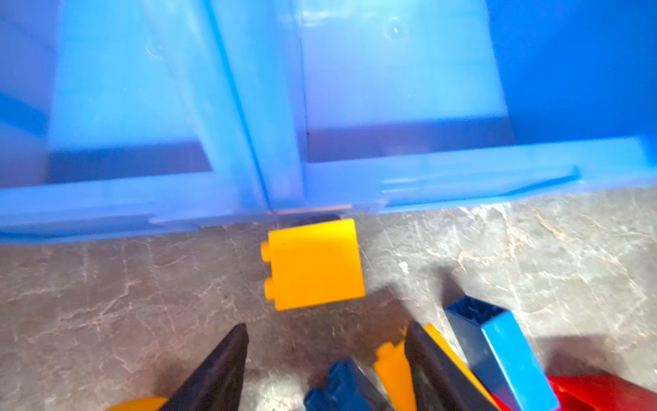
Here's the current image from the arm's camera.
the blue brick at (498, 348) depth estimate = 9.8 cm.
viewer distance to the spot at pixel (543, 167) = 8.5 cm.
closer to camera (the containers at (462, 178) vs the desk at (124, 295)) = The containers.
